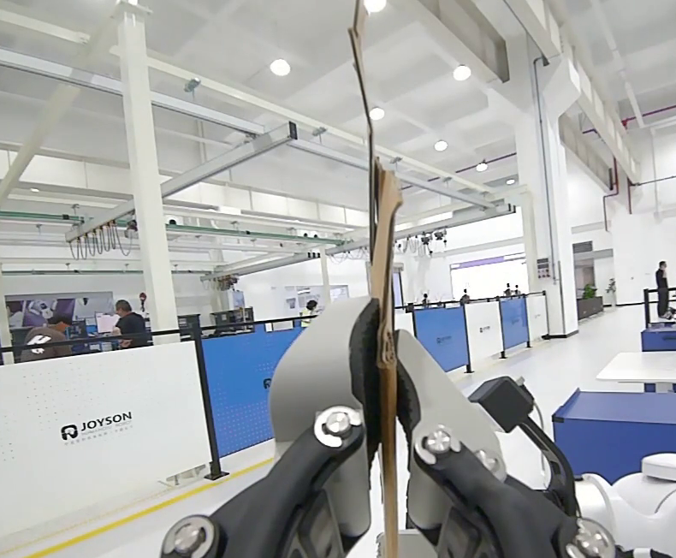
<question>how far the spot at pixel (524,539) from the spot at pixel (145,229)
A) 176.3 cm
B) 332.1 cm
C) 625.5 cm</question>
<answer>B</answer>
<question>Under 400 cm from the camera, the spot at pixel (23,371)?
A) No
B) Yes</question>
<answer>B</answer>
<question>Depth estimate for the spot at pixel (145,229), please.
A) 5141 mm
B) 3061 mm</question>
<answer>B</answer>
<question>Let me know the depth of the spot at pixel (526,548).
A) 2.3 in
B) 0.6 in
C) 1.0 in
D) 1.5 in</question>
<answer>A</answer>
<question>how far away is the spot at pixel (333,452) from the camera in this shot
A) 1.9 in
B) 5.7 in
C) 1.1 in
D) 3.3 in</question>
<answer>D</answer>
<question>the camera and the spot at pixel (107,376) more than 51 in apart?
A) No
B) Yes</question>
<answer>B</answer>
